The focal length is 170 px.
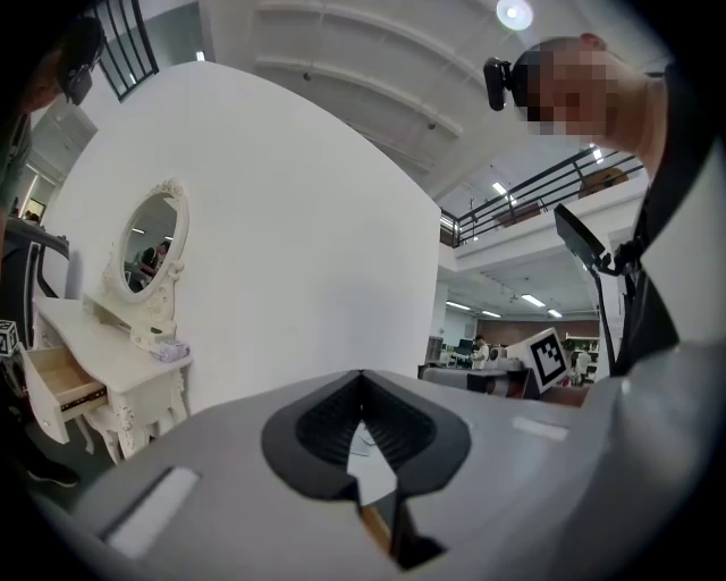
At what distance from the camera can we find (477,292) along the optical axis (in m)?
4.23

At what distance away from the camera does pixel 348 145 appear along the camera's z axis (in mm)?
966

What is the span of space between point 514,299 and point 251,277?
559.4 centimetres

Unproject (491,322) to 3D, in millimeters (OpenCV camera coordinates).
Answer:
(5129, 1297, 5740)

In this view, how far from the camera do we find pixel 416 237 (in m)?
1.04

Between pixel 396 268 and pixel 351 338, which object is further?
pixel 396 268

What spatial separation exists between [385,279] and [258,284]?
646 mm

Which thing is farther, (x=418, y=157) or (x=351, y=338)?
(x=418, y=157)

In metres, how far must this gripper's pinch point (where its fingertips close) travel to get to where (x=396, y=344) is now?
0.86

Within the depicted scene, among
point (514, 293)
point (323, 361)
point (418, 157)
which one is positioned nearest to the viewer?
point (323, 361)

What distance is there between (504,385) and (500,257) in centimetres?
302.9

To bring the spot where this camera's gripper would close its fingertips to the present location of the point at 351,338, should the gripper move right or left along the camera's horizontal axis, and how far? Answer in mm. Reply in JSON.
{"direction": "left", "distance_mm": 59}

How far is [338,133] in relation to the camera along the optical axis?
95.4 cm

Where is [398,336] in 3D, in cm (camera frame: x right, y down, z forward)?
(20.9, 26.0, 92.5)

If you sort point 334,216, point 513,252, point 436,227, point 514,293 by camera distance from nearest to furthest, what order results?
point 334,216
point 436,227
point 513,252
point 514,293

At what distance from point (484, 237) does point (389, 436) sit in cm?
339.8

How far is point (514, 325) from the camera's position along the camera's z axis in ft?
16.48

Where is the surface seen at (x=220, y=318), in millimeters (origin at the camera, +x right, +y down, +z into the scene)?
(-647, 131, 657)

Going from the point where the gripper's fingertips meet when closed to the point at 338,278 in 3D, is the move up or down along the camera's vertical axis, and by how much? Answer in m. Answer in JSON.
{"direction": "up", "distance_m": 0.110}

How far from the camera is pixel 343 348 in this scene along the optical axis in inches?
32.37

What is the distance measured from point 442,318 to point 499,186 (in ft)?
14.09

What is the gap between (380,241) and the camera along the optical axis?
95.2 centimetres

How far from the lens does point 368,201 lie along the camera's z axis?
0.96 m

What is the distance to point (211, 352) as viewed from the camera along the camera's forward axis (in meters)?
0.62

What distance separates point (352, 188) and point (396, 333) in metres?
0.88

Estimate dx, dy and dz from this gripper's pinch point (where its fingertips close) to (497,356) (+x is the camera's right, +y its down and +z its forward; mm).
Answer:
(185, 42, 87)

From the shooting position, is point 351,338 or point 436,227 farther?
point 436,227
